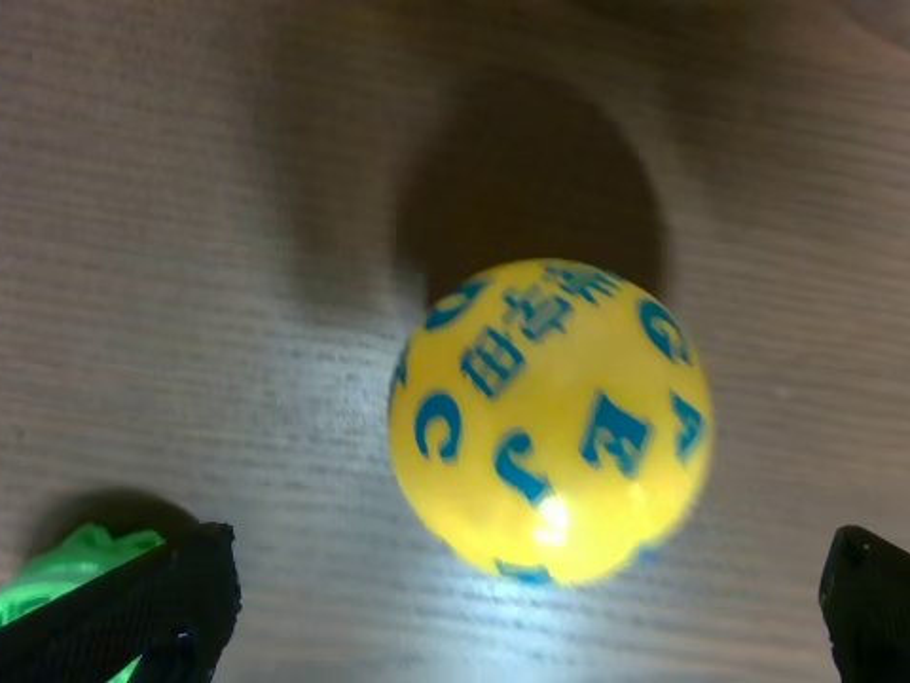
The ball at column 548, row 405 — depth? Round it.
Approximately 10 centimetres.

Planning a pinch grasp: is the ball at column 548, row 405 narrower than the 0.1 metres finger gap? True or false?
True.

